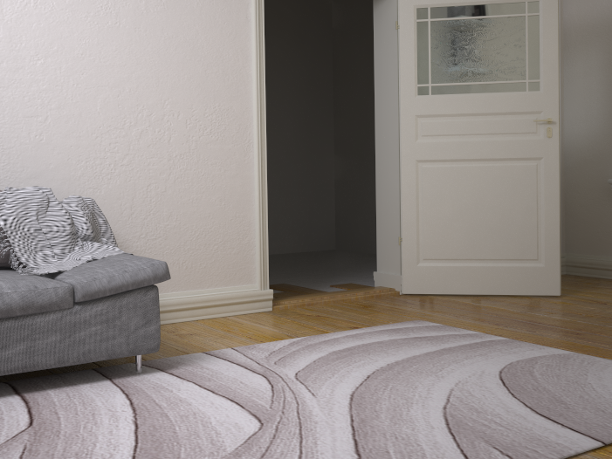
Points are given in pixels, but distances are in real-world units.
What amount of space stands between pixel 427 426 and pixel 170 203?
97.1 inches

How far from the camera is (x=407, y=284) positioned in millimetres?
5529

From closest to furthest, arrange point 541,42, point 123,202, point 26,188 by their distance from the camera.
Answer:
point 26,188 < point 123,202 < point 541,42

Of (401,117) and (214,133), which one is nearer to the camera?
(214,133)

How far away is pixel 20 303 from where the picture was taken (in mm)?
3015

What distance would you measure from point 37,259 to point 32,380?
586 millimetres

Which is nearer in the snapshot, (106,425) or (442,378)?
(106,425)

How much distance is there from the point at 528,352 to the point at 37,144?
9.01ft

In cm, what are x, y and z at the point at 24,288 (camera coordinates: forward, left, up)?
(306, 111, -23)

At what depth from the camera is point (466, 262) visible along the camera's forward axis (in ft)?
17.9

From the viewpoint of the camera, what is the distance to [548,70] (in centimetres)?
525

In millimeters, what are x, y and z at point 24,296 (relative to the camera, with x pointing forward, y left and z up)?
(3030, 1100, -260)

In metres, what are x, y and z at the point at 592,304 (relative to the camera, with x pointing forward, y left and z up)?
(5.02, -1.85, -0.49)

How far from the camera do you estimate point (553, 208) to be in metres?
5.30

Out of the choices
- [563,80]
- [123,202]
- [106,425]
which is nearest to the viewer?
[106,425]

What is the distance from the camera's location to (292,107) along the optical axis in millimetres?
8988

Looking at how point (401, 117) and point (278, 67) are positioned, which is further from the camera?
point (278, 67)

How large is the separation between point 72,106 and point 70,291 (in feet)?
4.88

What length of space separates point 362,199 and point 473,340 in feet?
16.6

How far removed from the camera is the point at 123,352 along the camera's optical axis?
327 cm

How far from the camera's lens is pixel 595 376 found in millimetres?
3202

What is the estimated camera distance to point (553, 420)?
2.64m

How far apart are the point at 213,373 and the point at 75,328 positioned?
2.02 feet
